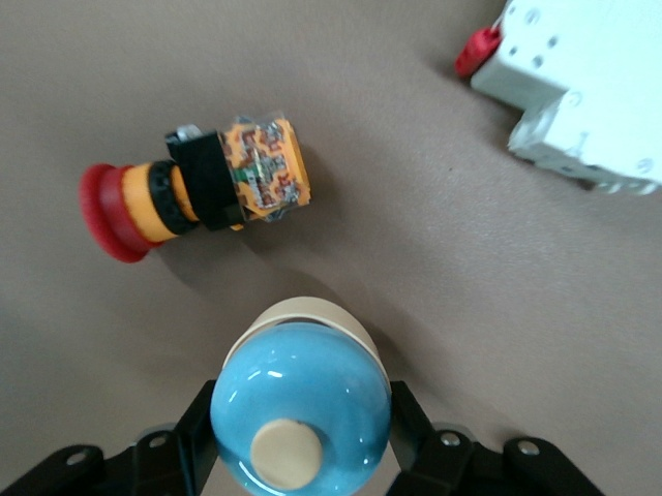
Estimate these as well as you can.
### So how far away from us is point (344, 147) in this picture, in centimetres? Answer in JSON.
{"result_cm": 15.7}

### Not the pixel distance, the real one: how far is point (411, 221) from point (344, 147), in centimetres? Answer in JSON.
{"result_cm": 3.9}

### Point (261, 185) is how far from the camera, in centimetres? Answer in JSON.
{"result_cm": 13.6}

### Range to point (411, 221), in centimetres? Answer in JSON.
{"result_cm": 16.0}

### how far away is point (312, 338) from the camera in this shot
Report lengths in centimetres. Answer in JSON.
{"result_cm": 12.6}

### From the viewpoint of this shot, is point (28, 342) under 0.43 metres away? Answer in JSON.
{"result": true}

